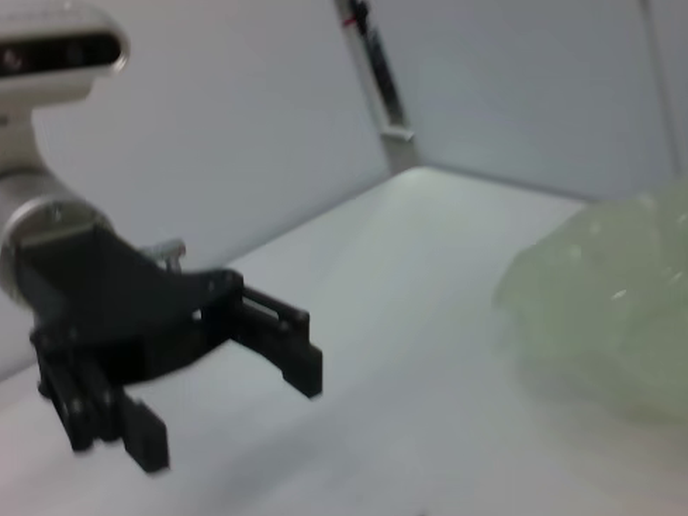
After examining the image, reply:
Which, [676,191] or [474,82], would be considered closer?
[676,191]

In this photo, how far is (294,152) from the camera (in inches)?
36.83

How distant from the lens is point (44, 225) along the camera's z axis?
41.9 centimetres

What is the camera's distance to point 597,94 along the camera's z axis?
2.127 ft

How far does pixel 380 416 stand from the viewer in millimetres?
543

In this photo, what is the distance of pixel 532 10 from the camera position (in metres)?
0.67

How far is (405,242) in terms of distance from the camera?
2.596ft

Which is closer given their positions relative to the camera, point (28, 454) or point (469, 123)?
point (28, 454)

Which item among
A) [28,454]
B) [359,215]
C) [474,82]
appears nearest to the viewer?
[28,454]

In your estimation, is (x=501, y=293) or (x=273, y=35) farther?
(x=273, y=35)

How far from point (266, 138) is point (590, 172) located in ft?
1.18

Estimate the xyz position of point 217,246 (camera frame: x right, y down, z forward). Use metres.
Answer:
(-0.136, -0.012, 0.921)

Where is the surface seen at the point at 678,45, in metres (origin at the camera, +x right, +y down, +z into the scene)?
(0.217, -0.137, 0.553)

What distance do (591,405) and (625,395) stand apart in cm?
4.3

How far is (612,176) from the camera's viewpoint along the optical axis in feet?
2.23

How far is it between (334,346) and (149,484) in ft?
0.55

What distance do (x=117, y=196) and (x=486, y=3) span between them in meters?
0.40

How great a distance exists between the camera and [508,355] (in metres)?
0.56

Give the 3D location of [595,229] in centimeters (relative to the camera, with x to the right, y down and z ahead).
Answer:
(16.8, -1.9, 56.5)

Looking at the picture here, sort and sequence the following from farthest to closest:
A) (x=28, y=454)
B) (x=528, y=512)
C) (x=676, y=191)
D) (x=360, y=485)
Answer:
(x=28, y=454)
(x=676, y=191)
(x=360, y=485)
(x=528, y=512)

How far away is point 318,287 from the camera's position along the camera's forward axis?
76.8 centimetres

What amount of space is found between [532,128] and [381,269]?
18.1 cm

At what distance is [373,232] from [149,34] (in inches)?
11.39
